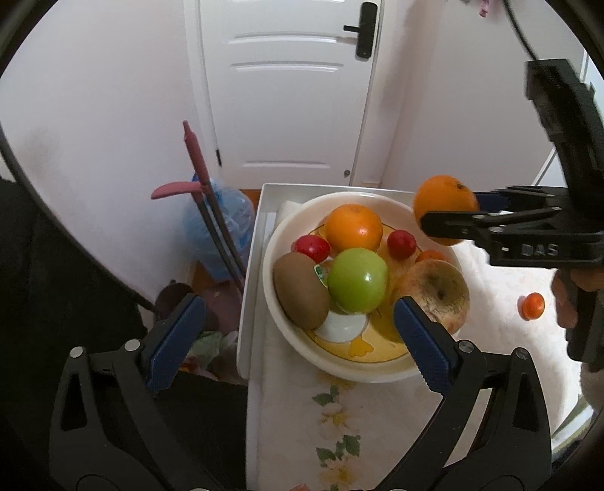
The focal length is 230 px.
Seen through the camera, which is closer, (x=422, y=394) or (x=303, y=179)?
(x=422, y=394)

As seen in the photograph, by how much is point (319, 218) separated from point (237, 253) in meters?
0.391

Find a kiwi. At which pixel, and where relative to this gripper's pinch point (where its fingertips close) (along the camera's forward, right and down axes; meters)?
(300, 289), offset (0.039, 0.000, 0.008)

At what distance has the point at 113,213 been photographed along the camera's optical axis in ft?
1.574

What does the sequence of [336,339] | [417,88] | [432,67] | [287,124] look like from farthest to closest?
[287,124], [417,88], [432,67], [336,339]

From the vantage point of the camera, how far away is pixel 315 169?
1.253 meters

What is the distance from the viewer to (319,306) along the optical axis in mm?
168

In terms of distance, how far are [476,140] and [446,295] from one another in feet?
2.002

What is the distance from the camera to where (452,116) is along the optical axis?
580mm

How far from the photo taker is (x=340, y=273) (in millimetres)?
175

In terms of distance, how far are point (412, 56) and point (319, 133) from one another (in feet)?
1.975

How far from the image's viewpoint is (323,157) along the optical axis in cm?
119.2

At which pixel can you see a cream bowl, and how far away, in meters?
(298,334), 0.167 meters

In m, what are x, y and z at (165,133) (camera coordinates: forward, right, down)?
(0.702, -0.496, -0.358)

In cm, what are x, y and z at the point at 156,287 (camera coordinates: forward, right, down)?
(70.3, -51.7, 20.2)

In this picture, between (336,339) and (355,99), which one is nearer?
(336,339)

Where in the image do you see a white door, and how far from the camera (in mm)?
(287,87), 884 mm

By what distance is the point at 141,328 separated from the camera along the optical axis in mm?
364

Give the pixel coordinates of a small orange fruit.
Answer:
[429,255]

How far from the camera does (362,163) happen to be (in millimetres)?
1212

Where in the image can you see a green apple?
(358, 280)

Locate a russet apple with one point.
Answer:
(438,293)

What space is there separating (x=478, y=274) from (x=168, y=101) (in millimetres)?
996
